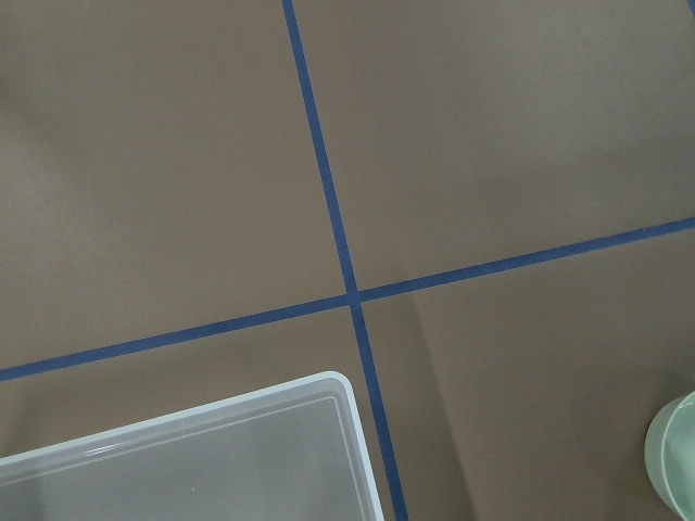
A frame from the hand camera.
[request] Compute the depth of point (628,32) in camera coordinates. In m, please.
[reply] 0.498 m.
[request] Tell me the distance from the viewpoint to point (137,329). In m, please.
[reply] 0.436 m.
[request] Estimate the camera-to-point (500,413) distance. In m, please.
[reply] 0.416 m.
